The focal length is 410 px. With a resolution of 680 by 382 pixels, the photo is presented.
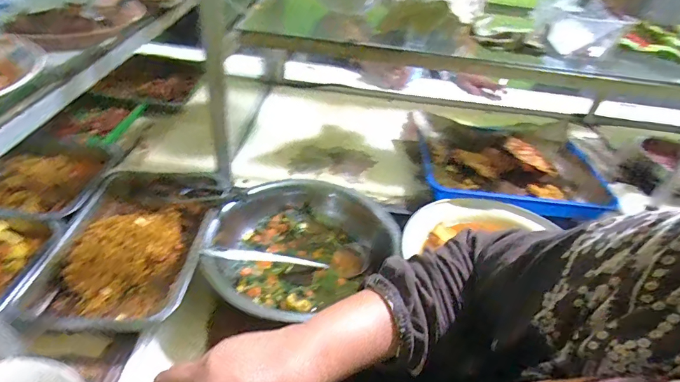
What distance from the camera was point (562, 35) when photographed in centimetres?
80.5

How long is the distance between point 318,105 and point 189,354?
2.238ft

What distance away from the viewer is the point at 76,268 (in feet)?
1.81

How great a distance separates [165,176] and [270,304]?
0.29 metres

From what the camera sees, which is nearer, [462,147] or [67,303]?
[67,303]

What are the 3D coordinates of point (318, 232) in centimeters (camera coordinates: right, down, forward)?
(-3.9, 7.6, 73.9)

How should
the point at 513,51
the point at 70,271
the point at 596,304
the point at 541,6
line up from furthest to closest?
1. the point at 541,6
2. the point at 513,51
3. the point at 70,271
4. the point at 596,304

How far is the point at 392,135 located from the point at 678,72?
1.813 feet

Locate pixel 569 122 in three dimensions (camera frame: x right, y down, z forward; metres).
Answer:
(0.617, -0.185, 1.088)

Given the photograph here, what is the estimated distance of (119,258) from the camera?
577 mm

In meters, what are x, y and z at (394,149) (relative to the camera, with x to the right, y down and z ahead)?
(0.126, -0.096, 0.937)

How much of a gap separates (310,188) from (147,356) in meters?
0.37

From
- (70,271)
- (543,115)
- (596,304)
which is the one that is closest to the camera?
(596,304)

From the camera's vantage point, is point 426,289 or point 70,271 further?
point 70,271

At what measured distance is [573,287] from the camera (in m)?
0.26

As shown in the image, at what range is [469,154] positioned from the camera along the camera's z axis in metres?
0.87

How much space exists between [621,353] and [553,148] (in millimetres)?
796

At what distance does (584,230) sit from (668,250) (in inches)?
2.97

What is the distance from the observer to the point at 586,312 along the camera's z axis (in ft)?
0.81

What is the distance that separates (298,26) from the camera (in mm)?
1141

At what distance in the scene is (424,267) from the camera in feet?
1.23

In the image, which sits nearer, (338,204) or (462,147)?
(338,204)

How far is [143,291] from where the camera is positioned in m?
0.56
